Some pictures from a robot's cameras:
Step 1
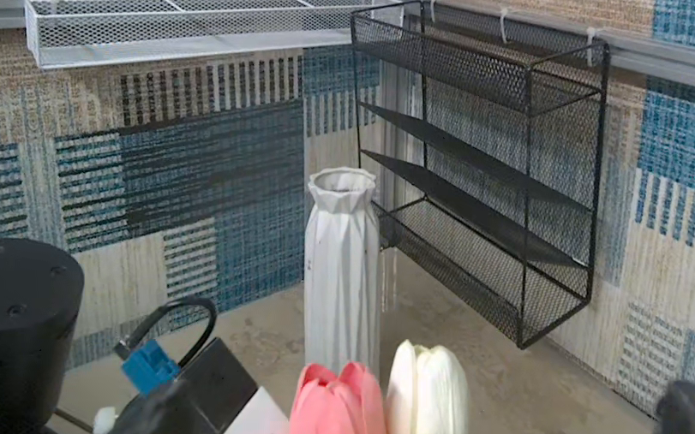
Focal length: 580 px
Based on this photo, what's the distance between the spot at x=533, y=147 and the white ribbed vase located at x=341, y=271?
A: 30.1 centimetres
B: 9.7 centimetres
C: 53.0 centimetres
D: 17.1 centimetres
A
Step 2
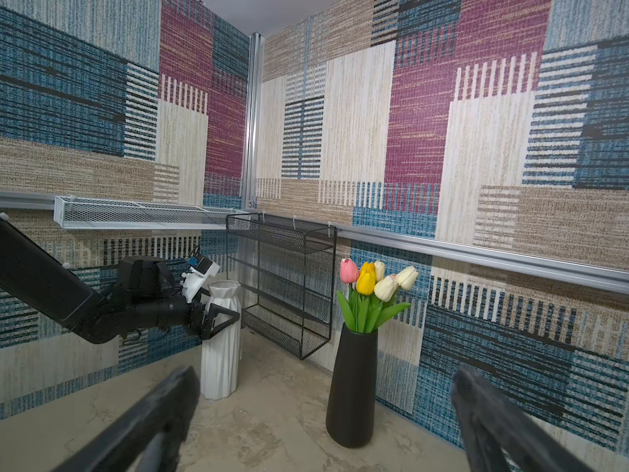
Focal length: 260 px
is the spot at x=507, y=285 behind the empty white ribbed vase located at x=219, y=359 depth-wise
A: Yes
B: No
B
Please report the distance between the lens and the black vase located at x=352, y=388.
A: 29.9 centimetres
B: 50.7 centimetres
B
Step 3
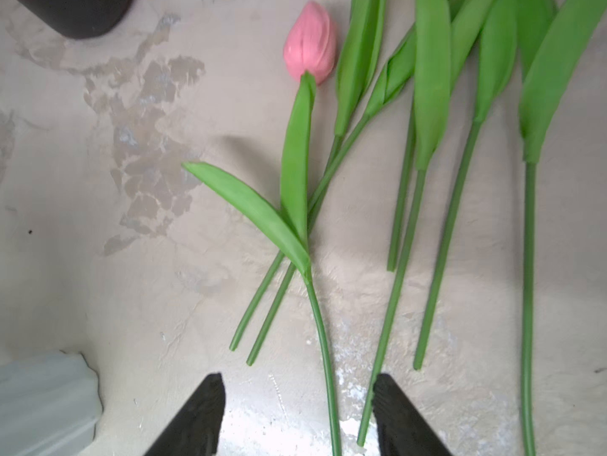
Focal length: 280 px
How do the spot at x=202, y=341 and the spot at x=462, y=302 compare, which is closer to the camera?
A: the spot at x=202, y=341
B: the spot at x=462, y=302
B
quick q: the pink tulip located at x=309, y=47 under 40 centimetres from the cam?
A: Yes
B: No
A
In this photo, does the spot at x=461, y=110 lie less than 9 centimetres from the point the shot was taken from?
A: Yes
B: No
B
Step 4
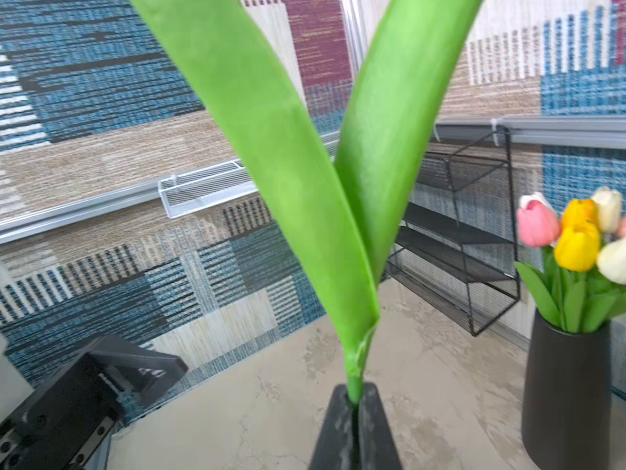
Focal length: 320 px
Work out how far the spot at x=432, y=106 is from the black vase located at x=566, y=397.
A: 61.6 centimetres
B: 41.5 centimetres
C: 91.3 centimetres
B
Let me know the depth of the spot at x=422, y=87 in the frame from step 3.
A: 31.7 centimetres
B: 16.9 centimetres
B
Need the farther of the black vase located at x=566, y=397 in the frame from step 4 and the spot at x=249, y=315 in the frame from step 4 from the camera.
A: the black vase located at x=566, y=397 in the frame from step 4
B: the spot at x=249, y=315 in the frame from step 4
B
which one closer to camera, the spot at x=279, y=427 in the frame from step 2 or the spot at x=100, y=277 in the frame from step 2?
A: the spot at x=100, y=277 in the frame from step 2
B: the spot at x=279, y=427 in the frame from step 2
B
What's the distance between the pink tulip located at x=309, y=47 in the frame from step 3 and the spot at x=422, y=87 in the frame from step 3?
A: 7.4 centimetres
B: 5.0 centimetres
A
